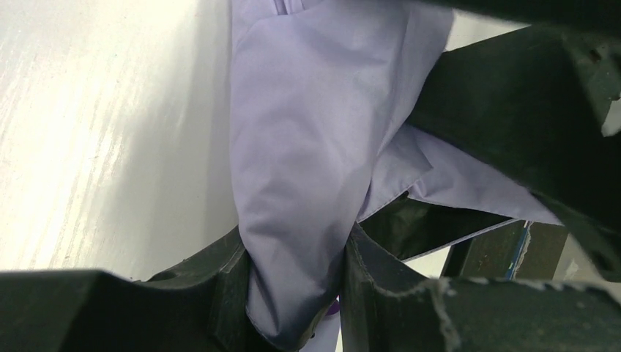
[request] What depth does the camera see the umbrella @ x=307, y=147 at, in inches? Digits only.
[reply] 4.0
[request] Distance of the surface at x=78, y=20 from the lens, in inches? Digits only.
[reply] 4.5
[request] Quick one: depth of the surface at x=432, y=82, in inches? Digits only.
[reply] 5.2
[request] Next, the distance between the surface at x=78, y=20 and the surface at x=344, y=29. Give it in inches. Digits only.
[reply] 3.8
